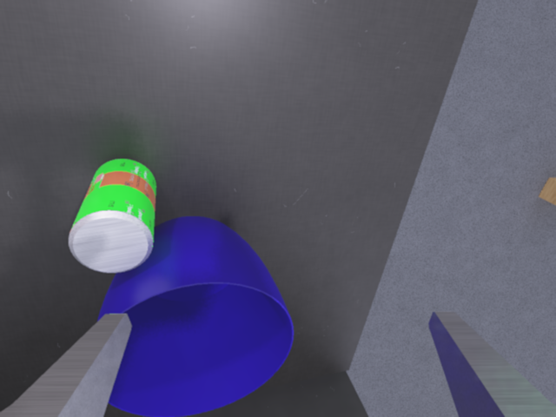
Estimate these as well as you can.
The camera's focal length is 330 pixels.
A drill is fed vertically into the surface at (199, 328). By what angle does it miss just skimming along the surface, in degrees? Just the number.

15

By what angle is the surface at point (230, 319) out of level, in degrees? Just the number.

77

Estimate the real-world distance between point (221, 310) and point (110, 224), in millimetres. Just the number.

260

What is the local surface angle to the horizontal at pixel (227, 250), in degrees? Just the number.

85

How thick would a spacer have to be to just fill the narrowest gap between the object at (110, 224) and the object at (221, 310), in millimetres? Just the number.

8

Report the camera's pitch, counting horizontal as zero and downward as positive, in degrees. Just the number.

55

